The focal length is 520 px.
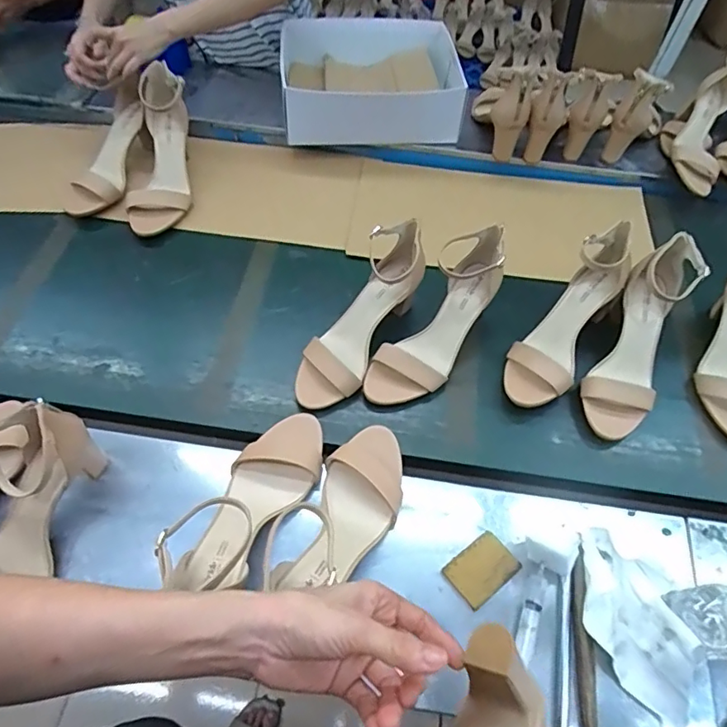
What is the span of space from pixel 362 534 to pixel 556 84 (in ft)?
2.613

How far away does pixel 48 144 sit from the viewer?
3.500 feet

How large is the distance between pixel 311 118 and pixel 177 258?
0.369m

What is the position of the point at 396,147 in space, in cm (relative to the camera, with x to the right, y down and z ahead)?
(6.5, -42.2, 102.4)

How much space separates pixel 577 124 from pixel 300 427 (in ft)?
2.487

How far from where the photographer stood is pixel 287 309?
819mm

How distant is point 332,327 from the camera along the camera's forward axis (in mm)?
768

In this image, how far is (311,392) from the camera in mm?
717

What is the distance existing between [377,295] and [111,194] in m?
0.529

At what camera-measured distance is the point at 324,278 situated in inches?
33.47

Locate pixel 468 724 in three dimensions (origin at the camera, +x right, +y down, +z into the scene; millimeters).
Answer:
(75, 256, 372)

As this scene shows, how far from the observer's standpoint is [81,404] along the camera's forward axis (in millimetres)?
724

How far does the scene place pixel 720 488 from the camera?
0.674m

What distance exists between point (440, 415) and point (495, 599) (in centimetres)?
24.5

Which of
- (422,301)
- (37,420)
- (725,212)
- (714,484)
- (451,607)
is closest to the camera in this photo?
(37,420)

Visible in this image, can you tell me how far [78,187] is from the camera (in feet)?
2.994

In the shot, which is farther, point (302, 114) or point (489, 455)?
point (302, 114)

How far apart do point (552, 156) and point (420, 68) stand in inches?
15.64

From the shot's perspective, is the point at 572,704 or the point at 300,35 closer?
the point at 572,704

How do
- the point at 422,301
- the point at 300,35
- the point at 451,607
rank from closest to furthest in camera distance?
the point at 451,607, the point at 422,301, the point at 300,35

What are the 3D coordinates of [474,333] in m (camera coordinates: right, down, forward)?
(0.170, -0.046, 0.803)

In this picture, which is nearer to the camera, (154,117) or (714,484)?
(714,484)

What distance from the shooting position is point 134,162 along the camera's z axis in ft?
3.281
